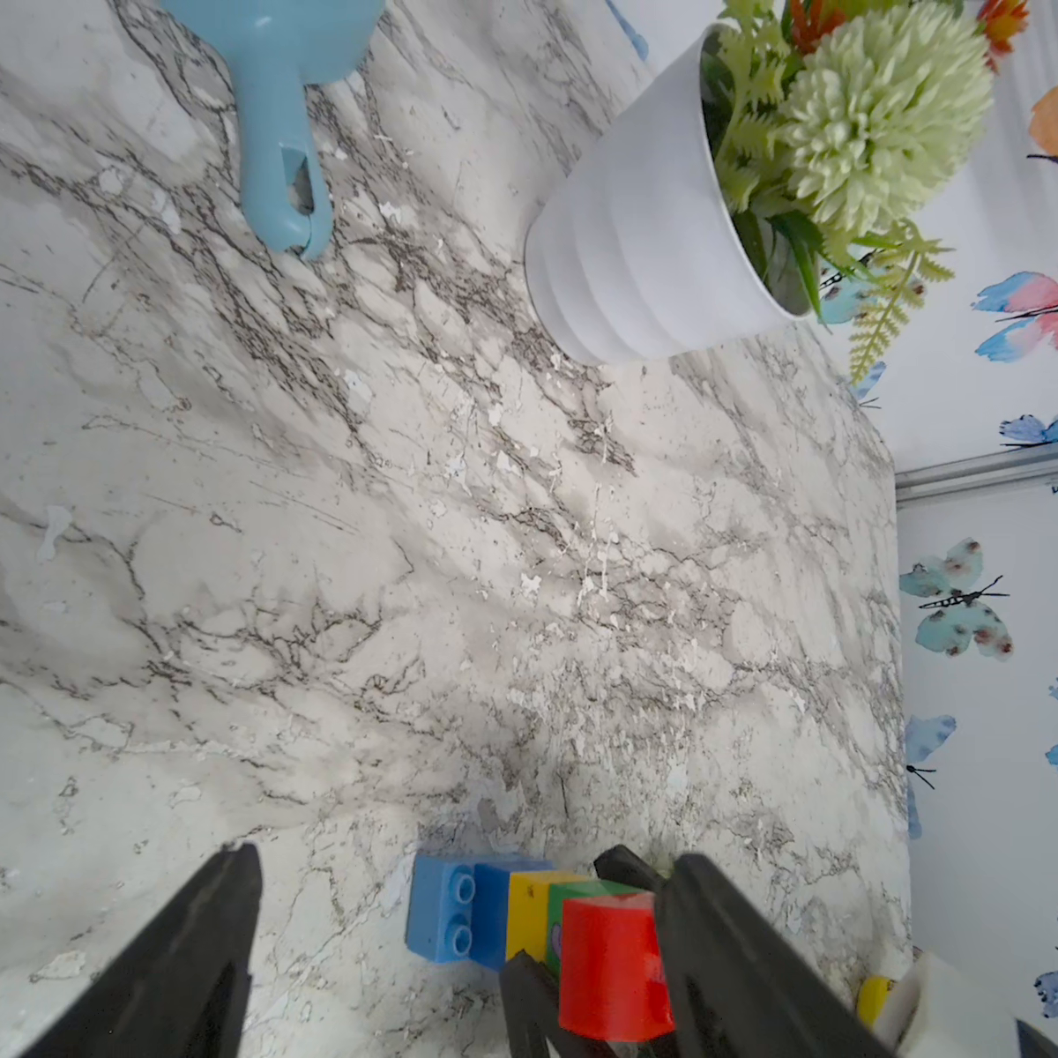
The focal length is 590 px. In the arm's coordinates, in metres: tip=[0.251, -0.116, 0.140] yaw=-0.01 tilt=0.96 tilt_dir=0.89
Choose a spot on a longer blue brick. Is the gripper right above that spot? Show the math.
Longer blue brick: at (439, 916)
Where the gripper would land: (184, 782)
Offset right in the image ~ 0.089 m
Offset up in the image ~ -0.050 m
Image right, in the arm's axes = (cos(yaw), sin(yaw)) = (cos(-0.01), sin(-0.01)) = (1.000, -0.010)
Image up, in the arm's axes = (-sin(yaw), cos(yaw)) = (0.010, 1.000)
Move = offset right * image right + offset up * image up = 0.089 * (1.000, -0.010) + (-0.050) * (0.010, 1.000) = (0.088, -0.051) m
Target = tip + move = (0.251, -0.116) + (0.088, -0.051) = (0.339, -0.167) m
Length of the move = sqrt(0.088**2 + (-0.051)**2) = 0.102 m
Lined up (within 0.02 m)? 0.102 >= 0.02, so no
